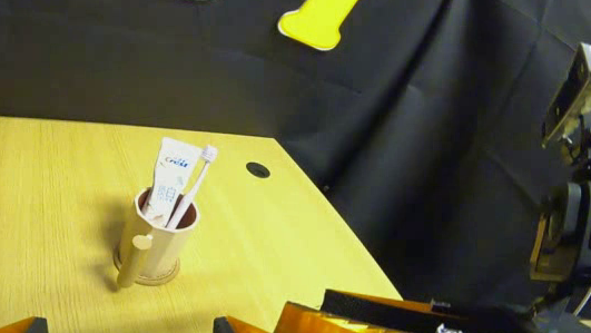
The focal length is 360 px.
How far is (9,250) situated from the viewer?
27.8 cm

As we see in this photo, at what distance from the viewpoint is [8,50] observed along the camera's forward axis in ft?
1.196

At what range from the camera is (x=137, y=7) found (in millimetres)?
437

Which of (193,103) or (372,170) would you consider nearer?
(193,103)

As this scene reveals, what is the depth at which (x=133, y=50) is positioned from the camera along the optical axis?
489 mm

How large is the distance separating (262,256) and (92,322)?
26.9 centimetres

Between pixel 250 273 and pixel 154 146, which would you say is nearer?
pixel 250 273

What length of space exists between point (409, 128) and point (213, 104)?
540 mm

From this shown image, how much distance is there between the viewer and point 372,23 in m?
0.717

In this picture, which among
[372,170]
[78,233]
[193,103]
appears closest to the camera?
[78,233]

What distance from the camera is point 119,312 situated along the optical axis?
11.86 inches

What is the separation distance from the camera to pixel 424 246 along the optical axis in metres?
0.905

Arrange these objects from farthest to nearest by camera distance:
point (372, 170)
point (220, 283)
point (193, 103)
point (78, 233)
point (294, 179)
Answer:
point (372, 170)
point (294, 179)
point (193, 103)
point (220, 283)
point (78, 233)

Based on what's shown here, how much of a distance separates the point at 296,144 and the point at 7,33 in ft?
2.259

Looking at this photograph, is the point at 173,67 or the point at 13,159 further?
the point at 173,67

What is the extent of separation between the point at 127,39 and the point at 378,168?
2.377 ft

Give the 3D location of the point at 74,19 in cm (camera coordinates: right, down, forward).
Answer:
(-29.1, -24.7, 39.5)

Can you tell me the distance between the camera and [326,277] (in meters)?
0.557

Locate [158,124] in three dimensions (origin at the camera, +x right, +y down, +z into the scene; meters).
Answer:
(-0.252, -0.091, 0.624)

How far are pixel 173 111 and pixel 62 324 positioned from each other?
0.468 m

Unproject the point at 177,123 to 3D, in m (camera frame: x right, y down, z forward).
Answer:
(-0.220, -0.095, 0.644)

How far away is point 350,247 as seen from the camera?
2.190 feet

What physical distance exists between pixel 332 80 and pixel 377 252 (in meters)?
0.535
